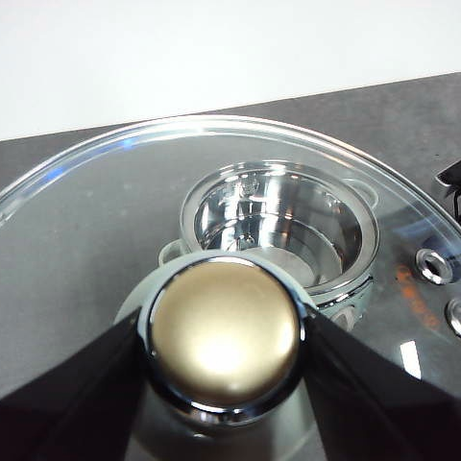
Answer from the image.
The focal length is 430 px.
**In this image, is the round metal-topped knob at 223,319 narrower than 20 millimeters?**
nope

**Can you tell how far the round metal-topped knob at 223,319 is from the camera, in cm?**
10.3

